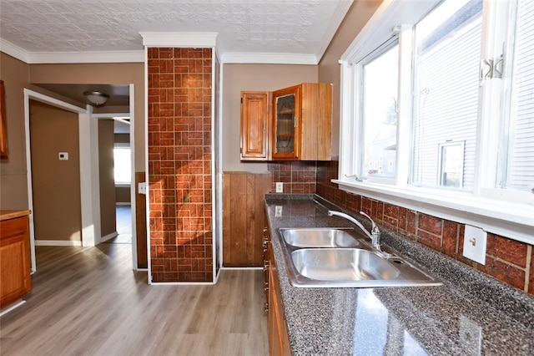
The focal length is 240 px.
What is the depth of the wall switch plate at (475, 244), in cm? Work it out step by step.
Opposite edges: (476, 227), (473, 261)
True size ≈ 11.1 cm
Size in the image = sqrt((476 - 473)^2 + (261 - 227)^2) = 34 px
Distance from the camera = focal length * true size / size in the image = 240 * 11.1 / 34 = 78.4 cm
